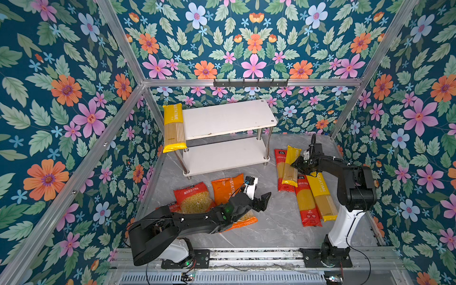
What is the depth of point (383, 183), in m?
0.85
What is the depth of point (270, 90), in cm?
100.9
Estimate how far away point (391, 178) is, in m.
0.80
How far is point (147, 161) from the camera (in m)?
1.05
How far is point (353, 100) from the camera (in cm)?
101.7
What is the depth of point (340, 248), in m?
0.65
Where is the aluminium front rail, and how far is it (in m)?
(275, 258), 0.767 m
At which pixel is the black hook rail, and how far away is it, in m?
(229, 84), 0.933 m
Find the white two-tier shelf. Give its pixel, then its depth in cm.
(237, 134), 126.7 cm
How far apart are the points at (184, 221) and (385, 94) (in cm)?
102.2
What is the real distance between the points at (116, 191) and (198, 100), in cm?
64.1
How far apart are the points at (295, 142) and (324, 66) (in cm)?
48.4
